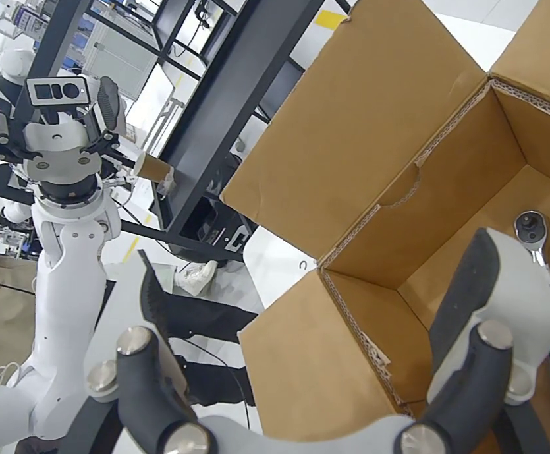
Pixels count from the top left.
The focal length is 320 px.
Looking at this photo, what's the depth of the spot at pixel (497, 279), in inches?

That's 3.0 inches.

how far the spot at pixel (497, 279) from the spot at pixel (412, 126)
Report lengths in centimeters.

roughly 22.9 centimeters

